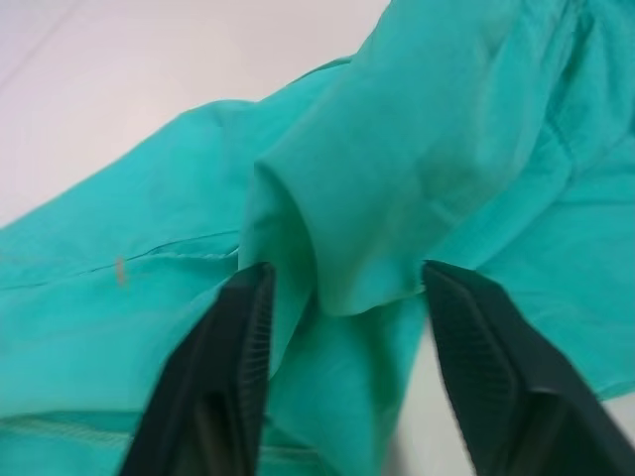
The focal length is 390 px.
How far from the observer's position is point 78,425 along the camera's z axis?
0.128m

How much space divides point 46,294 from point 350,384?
0.407ft

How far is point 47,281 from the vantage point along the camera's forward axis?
6.19 inches

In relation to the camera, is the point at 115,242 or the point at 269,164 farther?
the point at 115,242

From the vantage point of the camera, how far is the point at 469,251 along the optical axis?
0.371ft

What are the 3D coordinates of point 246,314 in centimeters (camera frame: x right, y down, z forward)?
(-1.3, 1.4, 7.3)

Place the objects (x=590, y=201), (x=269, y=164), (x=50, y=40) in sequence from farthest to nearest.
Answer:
(x=50, y=40)
(x=590, y=201)
(x=269, y=164)

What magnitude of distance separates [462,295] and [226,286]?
0.048 m

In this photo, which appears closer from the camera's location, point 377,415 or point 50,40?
point 377,415

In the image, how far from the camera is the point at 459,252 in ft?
0.369

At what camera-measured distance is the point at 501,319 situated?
2.73 inches

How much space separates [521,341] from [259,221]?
0.059m

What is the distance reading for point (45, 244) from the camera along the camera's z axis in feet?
0.551

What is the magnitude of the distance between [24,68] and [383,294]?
1.083 ft

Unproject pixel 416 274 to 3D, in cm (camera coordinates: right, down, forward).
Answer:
(2.6, 0.9, 10.3)

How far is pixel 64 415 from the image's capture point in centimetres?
12.7

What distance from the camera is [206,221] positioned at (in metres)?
0.152

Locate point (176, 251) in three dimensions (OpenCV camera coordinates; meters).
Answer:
(-0.054, 0.004, 0.148)

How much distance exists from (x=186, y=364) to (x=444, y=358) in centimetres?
5.6

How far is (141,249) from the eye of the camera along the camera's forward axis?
0.501 ft

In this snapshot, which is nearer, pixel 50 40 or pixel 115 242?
pixel 115 242

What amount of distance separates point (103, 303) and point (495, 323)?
5.35 inches

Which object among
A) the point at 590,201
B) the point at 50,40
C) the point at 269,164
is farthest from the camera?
the point at 50,40
